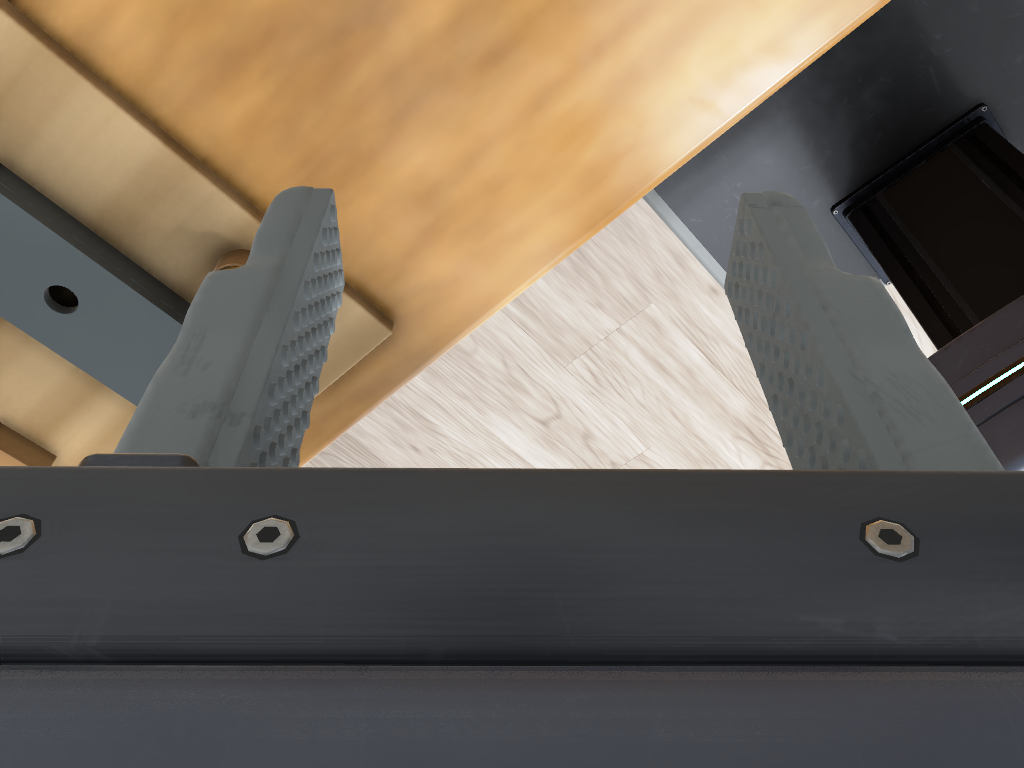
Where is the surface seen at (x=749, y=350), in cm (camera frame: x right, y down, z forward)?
(4.0, -0.6, 15.0)

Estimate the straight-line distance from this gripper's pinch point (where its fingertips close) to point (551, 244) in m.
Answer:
0.203

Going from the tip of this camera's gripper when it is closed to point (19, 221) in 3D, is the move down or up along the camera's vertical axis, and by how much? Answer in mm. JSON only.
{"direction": "up", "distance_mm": 33}

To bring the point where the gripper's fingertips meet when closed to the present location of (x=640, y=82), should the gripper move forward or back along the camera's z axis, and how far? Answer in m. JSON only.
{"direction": "forward", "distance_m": 0.161}

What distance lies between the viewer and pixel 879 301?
0.414 feet

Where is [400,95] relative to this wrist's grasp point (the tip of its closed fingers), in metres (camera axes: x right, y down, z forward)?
(-0.045, -0.079, 0.163)

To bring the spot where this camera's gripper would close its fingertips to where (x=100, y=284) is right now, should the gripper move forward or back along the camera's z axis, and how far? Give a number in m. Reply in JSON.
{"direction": "forward", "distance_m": 0.182}

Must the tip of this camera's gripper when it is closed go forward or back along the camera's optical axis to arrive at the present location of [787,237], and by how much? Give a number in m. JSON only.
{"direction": "back", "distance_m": 0.020}

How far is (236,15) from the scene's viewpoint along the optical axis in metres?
0.307

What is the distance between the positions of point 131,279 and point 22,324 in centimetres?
5.0

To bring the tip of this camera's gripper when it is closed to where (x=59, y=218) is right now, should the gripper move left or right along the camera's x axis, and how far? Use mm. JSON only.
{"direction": "left", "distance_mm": 175}

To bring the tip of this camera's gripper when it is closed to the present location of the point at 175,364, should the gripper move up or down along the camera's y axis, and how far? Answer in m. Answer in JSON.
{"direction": "down", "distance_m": 0.024}

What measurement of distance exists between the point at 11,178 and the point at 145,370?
87 mm

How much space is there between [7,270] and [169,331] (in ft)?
0.203

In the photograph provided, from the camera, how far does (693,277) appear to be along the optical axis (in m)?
1.343

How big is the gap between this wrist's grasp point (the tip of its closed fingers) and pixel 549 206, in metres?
0.195

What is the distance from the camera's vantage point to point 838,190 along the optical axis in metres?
0.988

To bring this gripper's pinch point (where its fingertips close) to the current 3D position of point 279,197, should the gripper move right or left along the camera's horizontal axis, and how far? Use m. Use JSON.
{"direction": "left", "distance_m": 0.044}

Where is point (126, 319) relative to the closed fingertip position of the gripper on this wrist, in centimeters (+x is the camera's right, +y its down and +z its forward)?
(-15.7, 0.1, 19.2)

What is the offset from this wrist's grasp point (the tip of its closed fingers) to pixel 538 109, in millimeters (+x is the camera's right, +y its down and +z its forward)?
(5, -75, 166)
